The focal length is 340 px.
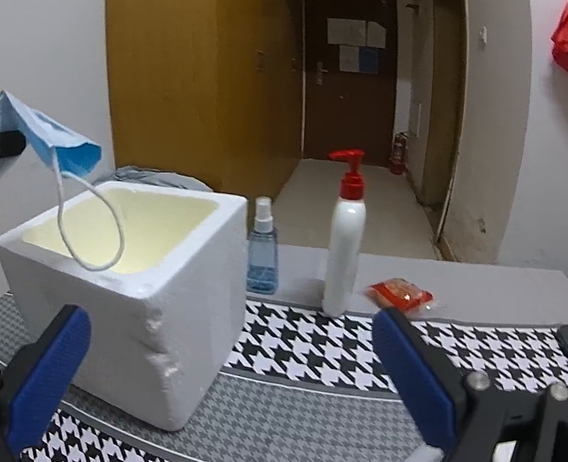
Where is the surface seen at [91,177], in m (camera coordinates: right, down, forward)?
(-0.897, -0.247, 1.404)

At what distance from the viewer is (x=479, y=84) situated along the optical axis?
148.6 centimetres

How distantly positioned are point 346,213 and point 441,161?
2.62 metres

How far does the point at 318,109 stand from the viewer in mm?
3695

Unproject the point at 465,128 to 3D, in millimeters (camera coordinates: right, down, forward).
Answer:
(1096, -570, 1747)

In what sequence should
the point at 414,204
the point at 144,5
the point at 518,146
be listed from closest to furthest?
the point at 518,146 < the point at 144,5 < the point at 414,204

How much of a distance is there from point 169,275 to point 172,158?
1.42 m

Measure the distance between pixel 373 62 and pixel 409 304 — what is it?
3603mm

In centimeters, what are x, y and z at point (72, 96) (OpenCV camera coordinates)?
(-89.1, -57.9, 117.2)

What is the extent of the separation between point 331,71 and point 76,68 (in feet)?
9.62

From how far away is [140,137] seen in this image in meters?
1.49

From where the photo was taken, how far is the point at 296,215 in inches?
100.30

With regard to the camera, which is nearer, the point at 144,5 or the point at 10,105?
the point at 10,105

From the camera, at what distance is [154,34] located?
48.98 inches

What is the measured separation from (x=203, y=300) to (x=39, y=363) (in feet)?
0.62

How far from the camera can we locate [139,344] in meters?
0.20

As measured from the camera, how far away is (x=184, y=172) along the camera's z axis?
59.96 inches

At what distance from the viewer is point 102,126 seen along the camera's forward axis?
4.649 feet

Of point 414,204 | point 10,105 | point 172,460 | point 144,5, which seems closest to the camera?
point 10,105

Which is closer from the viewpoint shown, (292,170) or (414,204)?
(414,204)

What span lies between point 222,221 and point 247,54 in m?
1.62

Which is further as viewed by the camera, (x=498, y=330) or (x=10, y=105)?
(x=498, y=330)

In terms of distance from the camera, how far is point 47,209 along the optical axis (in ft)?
3.78
